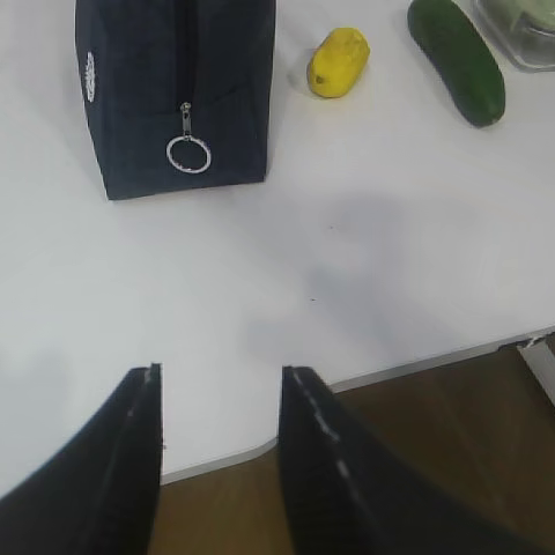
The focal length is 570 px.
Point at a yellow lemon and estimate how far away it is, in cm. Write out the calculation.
Pixel: (339, 61)
Edge pixels: (321, 96), (355, 27)
Apparent span = sqrt((355 - 321)^2 + (96 - 27)^2) = 77 px
Real span: about 6.4 cm
Depth = focal length * real span / apparent span = 570 * 6.4 / 77 = 47.4 cm
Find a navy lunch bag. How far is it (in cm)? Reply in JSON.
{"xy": [176, 68], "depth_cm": 33.4}
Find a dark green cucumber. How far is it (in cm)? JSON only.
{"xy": [460, 59], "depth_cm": 47.8}
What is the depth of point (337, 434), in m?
0.089
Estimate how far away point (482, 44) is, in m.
0.484
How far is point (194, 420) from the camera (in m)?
0.334
